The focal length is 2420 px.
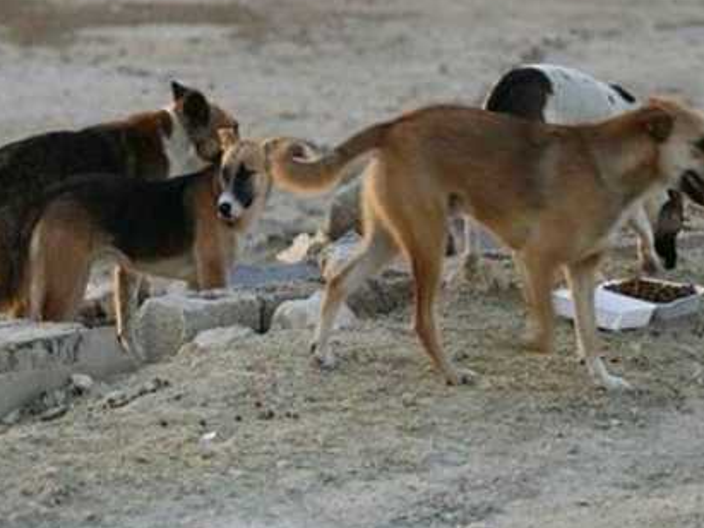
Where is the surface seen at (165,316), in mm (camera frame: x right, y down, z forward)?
(-793, 222, 10254)

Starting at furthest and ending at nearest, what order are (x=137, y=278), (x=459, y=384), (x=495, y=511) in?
(x=137, y=278)
(x=459, y=384)
(x=495, y=511)

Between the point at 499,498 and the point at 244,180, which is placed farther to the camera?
the point at 244,180

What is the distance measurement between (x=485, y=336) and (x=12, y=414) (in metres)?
2.09

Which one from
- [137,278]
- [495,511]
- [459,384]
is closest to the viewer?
[495,511]

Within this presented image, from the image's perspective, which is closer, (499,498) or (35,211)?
(499,498)

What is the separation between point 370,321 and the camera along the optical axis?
10.5m

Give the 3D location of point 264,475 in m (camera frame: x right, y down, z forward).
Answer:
(-0.29, 0.71, 8.16)

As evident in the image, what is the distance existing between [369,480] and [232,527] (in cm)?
66

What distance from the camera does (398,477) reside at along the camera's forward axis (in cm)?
820

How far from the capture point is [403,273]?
440 inches

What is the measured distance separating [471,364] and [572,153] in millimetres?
940

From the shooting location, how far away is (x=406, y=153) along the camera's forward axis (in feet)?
30.6

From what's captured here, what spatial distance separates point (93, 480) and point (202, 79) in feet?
36.5

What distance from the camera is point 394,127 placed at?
9398 mm

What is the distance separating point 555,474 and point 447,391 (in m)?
1.00

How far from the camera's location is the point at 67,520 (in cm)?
770

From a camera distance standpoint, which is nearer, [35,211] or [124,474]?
[124,474]

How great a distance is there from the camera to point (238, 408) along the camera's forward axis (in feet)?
29.2

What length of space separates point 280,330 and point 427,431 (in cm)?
158

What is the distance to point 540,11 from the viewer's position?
2272 cm

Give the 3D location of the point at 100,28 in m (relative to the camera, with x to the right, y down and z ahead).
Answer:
(-2.21, -2.06, 21.11)

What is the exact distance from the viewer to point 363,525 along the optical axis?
7.72 m
